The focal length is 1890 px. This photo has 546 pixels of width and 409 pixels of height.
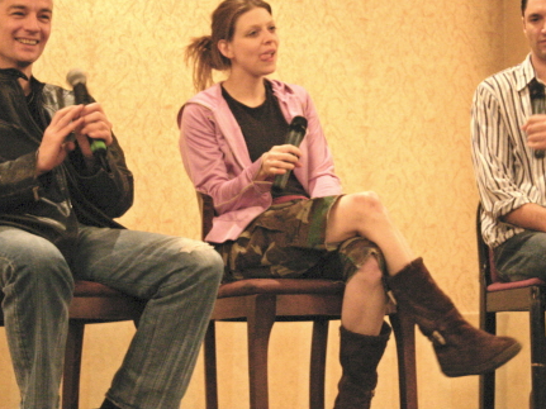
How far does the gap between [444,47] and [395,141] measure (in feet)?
1.48

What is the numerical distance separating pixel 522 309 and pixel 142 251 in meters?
1.33

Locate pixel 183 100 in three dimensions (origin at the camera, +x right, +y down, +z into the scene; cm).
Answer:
(-31, -36, 652)

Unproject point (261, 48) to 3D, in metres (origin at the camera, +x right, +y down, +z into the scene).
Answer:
(-0.03, -0.44, 5.30)

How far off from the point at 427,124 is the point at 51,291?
11.2 ft

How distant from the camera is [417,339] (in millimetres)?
6856

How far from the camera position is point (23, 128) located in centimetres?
446

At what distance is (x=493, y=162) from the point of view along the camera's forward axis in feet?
17.6

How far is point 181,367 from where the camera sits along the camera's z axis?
4.15 m

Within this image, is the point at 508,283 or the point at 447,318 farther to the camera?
the point at 508,283

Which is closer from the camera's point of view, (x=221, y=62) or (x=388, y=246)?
(x=388, y=246)

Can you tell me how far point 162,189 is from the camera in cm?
643

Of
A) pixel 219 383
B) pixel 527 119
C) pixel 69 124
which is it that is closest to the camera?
pixel 69 124

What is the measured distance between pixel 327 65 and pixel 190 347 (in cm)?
274

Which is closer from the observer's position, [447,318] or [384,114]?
[447,318]

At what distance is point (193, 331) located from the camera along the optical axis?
13.8 feet

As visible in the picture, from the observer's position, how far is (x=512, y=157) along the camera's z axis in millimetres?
5459

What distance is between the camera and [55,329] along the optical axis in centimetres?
388

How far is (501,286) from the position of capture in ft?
17.5

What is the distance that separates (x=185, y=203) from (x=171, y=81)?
420 millimetres

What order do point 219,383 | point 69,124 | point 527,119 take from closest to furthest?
point 69,124 < point 527,119 < point 219,383

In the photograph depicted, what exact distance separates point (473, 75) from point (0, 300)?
3556 millimetres

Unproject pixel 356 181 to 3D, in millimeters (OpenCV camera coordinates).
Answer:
(301, -82, 6817)
